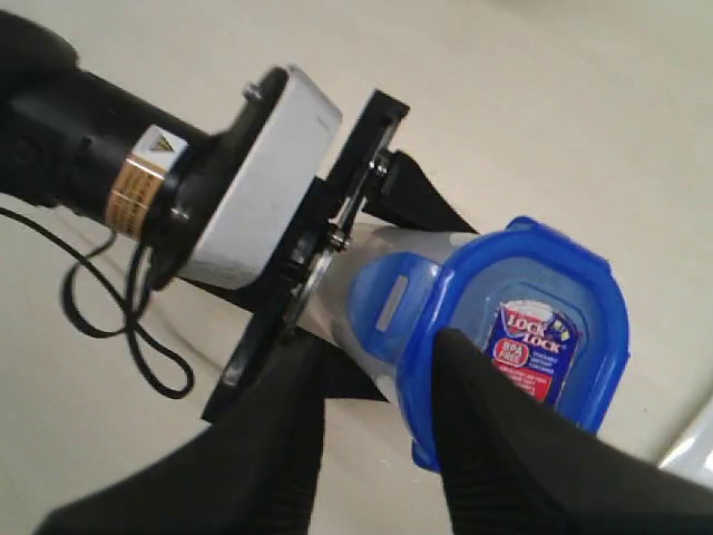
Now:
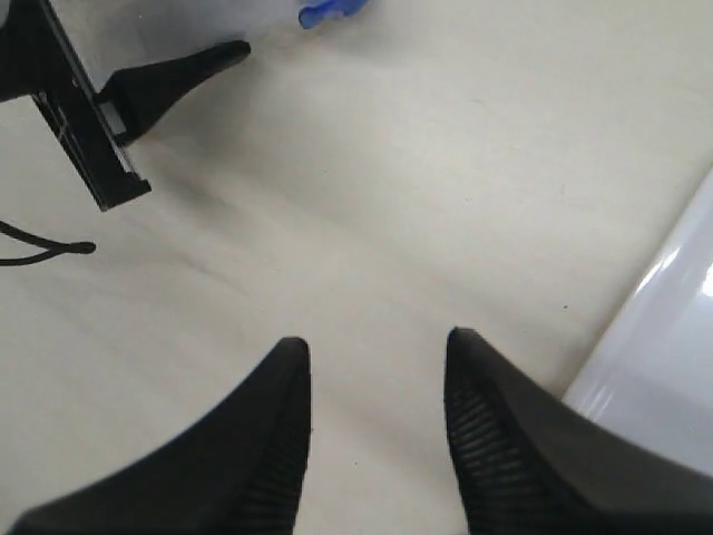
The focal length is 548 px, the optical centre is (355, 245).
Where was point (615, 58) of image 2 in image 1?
[689, 219]
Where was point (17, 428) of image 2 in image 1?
[70, 444]
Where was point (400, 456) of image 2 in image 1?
hidden
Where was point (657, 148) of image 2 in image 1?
out of view
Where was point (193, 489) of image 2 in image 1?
on the gripper
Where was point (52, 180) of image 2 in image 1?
hidden
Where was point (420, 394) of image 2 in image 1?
hidden
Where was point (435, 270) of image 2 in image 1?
hidden
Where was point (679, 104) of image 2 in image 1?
out of view
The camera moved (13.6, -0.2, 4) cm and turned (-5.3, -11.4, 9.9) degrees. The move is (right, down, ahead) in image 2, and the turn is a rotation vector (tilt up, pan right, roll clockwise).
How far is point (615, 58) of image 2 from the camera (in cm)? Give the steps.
Same point in image 1: (689, 219)
Lens distortion: small
With the camera's turn undone = (689, 219) rotated by (5.3, 11.4, -9.9) degrees = (852, 81)
Shift in x = 852 - 615 = 237 px
Pixels from centre = 852 - 355 = 497 px
Depth = (focal length * move right - pixels from centre * move ahead) / shift = (548 * 13.6 - 497 * 4) / 237 = (7452.8 - 1988) / 237 = 5464.8 / 237 = 23.1 cm
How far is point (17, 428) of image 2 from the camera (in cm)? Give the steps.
Same point in image 1: (70, 444)
Lens distortion: small
With the camera's turn undone = (70, 444) rotated by (5.3, 11.4, -9.9) degrees = (232, 409)
Shift in x = 232 - 17 = 215 px
Pixels from centre = 232 - 355 = -123 px
Depth = (focal length * move right - pixels from centre * move ahead) / shift = (548 * 13.6 - (-123) * 4) / 215 = (7452.8 - (-492)) / 215 = 7944.8 / 215 = 37.0 cm
